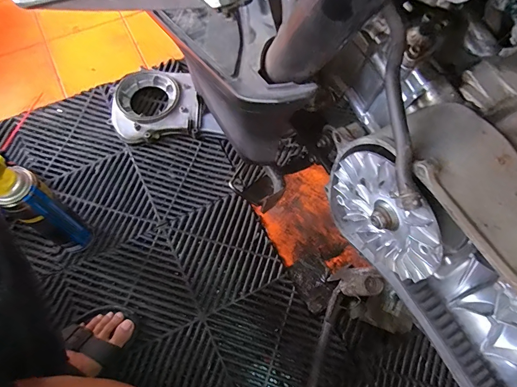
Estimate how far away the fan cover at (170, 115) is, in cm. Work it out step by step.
Edges: (111, 107), (199, 107)
Actual size ≈ 19.8 cm
Size in pixels = 199 - 111 = 88 px
Focal length ≈ 340 px
Distance from the camera = focal length · actual size / size in pixels = 340 · 19.8 / 88 = 76.5 cm
